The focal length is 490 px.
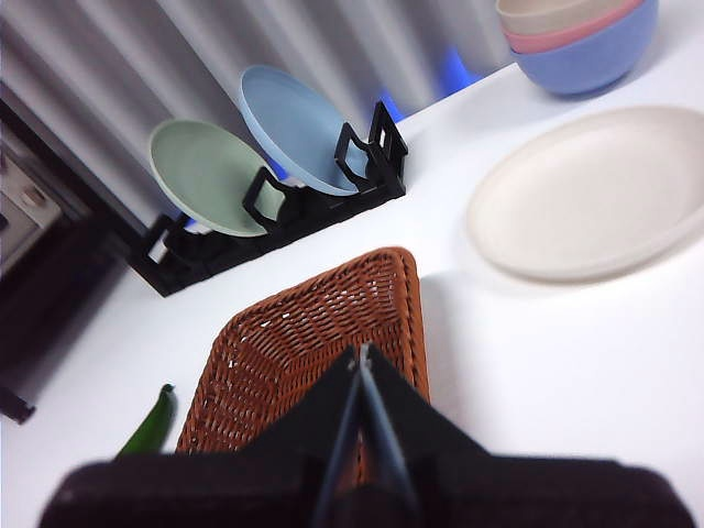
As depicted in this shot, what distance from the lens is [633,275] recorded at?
34.6 cm

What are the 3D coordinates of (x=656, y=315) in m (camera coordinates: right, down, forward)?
(0.187, 0.033, 0.316)

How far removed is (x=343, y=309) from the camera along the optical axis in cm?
43.0

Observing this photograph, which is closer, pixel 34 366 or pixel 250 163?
pixel 250 163

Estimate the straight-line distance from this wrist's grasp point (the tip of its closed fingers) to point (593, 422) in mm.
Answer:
221

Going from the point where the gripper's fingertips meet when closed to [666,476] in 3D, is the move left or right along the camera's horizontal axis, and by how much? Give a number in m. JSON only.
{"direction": "right", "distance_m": 0.153}

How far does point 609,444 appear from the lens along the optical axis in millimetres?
275

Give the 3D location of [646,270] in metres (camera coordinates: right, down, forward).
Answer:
(0.197, 0.005, 0.344)

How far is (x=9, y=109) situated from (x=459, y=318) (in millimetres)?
823

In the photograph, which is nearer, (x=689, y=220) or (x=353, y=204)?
(x=689, y=220)

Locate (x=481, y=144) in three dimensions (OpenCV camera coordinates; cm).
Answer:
(14.4, -14.2, 59.6)

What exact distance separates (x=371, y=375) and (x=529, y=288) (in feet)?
1.010

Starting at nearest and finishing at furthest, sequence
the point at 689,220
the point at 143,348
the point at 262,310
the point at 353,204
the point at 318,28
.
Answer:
1. the point at 689,220
2. the point at 262,310
3. the point at 353,204
4. the point at 143,348
5. the point at 318,28

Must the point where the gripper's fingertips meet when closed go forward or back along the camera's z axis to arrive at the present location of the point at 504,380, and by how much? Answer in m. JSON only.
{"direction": "forward", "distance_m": 0.216}

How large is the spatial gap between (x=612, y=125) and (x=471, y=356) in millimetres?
255

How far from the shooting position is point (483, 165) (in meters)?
0.559

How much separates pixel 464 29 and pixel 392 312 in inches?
19.08

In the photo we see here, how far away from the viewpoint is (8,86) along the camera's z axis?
795 millimetres

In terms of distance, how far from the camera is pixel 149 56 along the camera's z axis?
0.749 m

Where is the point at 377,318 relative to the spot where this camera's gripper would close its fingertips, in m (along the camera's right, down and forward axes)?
(0.014, 0.019, 0.304)

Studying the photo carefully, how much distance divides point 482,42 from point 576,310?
0.504m

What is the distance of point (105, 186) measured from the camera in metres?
0.904

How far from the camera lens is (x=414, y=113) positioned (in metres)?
0.787

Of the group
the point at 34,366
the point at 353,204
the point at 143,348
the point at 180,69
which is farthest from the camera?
the point at 34,366

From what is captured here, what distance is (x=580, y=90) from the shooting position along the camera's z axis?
53.1 centimetres

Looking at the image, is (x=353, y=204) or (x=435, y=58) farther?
(x=435, y=58)

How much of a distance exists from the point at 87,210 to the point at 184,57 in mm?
362
